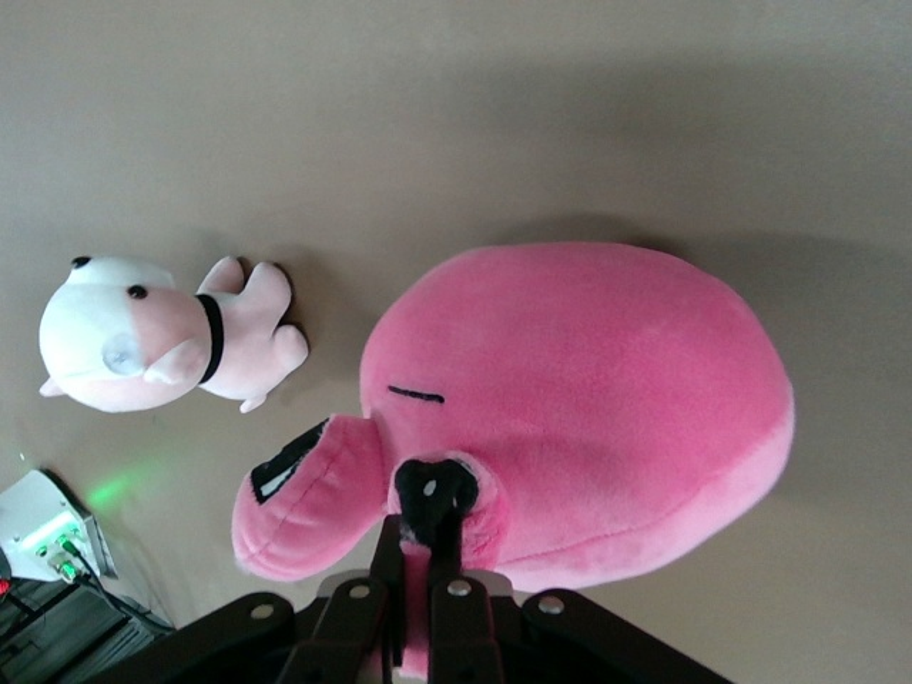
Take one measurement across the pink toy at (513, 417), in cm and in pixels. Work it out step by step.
True span ~ 17.3 cm
Opposite edges: (332, 417), (793, 417)
Apparent span = 793 - 332 = 461 px
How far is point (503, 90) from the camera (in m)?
0.317
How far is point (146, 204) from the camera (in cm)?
52.5
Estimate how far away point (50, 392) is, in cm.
42.2
